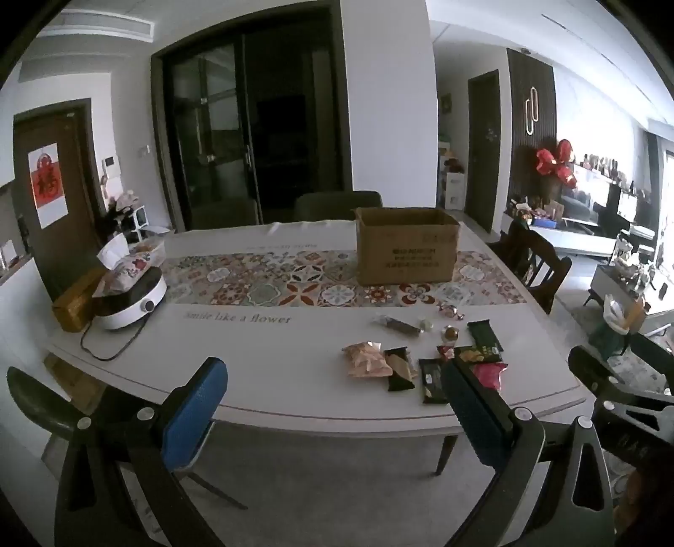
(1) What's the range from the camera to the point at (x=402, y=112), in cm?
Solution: Its depth is about 135.1cm.
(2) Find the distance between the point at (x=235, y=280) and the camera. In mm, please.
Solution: I'd say 674mm.
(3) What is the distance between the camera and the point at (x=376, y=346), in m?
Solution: Depth: 0.422m.
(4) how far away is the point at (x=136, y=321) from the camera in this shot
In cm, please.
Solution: The camera is 52.2cm from the point at (x=136, y=321).
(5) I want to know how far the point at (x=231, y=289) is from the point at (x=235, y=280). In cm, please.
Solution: I get 4.4cm.
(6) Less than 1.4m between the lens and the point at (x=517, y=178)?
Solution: No
